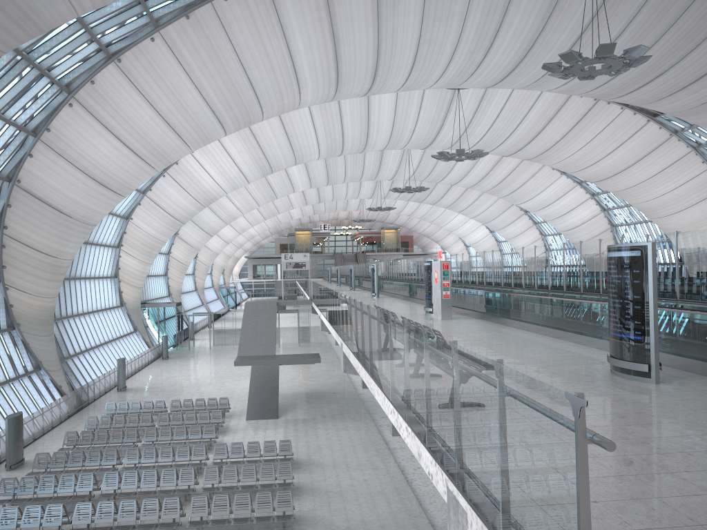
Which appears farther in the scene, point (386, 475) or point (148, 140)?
point (148, 140)

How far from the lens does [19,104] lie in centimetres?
2250

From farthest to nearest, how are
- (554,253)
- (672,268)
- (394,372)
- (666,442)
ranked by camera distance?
(554,253) > (672,268) > (394,372) > (666,442)

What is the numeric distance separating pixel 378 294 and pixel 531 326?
64.2ft

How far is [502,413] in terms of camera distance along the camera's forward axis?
3460mm

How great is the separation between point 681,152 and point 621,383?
45.8 meters

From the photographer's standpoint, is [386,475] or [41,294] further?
[41,294]

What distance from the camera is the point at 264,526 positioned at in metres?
15.8

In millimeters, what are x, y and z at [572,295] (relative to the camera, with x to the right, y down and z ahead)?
(5561, 782, 15581)

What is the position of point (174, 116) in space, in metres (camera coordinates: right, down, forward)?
(-8.19, -6.77, 28.00)

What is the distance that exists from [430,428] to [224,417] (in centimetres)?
2227

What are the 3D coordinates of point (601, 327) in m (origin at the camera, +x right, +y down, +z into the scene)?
(4.73, 1.19, 11.69)

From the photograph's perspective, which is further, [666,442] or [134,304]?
[134,304]

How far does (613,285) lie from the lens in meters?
8.78

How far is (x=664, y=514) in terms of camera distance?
12.8ft

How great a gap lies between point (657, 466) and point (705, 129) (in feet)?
151

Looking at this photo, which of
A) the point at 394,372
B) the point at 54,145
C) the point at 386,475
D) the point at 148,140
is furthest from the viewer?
the point at 148,140

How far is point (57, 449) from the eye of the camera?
2331 centimetres

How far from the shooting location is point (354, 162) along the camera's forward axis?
211 feet

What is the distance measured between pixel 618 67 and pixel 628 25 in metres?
6.48

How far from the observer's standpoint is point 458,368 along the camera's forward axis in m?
4.37

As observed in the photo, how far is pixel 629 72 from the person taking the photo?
1262 inches

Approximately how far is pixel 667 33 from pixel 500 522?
31.6 metres
